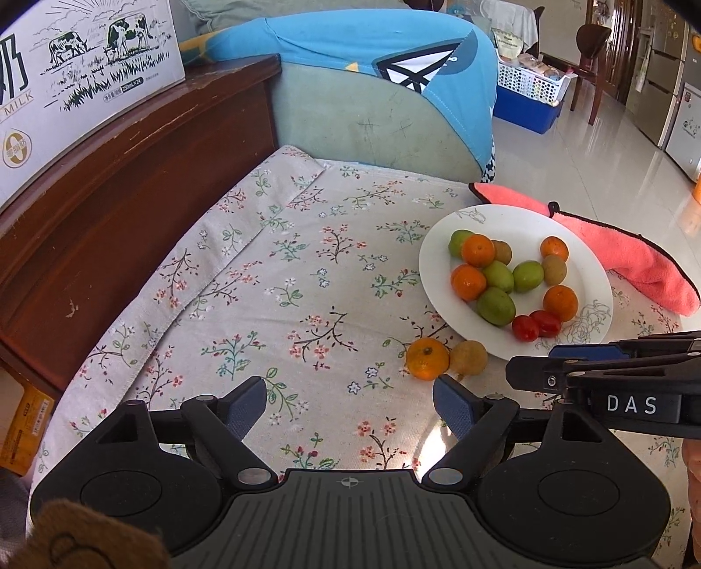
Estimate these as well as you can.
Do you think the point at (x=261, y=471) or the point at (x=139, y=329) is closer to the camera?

Pretty sure it's the point at (x=261, y=471).

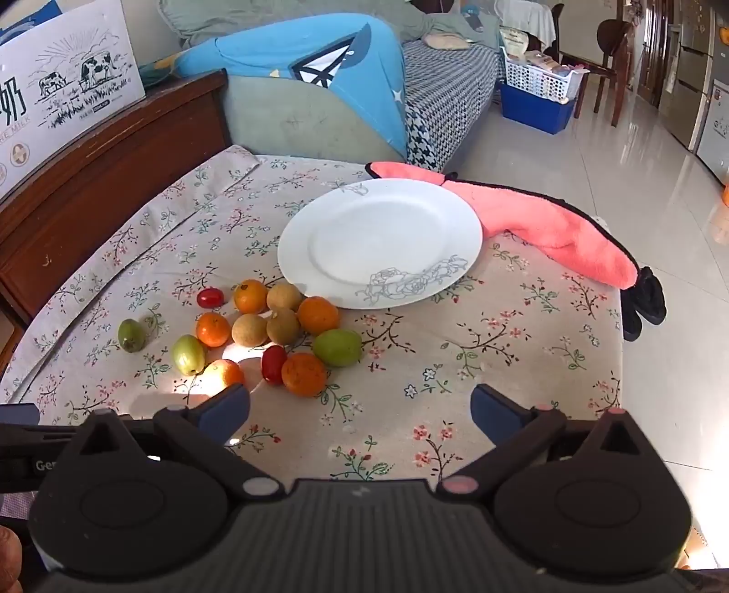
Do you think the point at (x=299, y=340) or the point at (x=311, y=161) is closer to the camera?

Pretty sure it's the point at (x=299, y=340).

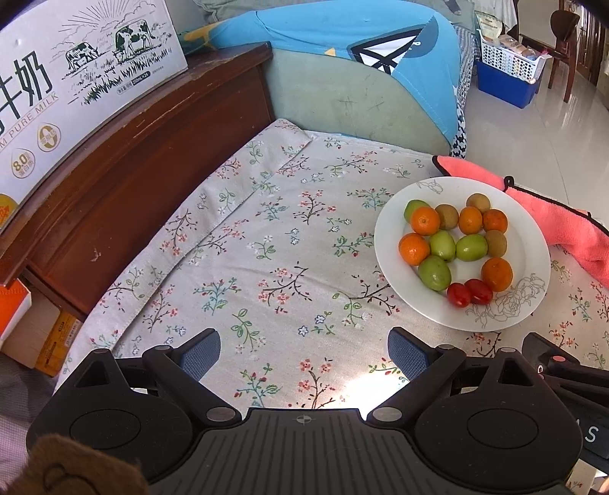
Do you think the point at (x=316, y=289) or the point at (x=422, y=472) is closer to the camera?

Pretty sure it's the point at (x=422, y=472).

